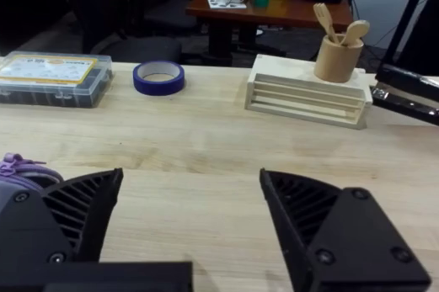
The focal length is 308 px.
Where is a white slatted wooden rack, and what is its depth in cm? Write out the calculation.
Pixel: (308, 89)
Opposite edges: (247, 80), (371, 101)
Size in pixels = √((371 − 247)² + (101 − 80)²) = 126 px
True size ≈ 18.3 cm
Distance from the camera = focal length × true size / size in pixels = 308 × 18.3 / 126 = 44.7 cm
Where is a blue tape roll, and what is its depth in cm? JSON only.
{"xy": [159, 77], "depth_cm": 58.9}
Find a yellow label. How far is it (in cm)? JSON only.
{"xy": [45, 79], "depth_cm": 51.3}
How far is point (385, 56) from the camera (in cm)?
240.1
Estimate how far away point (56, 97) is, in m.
0.501
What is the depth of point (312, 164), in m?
0.422
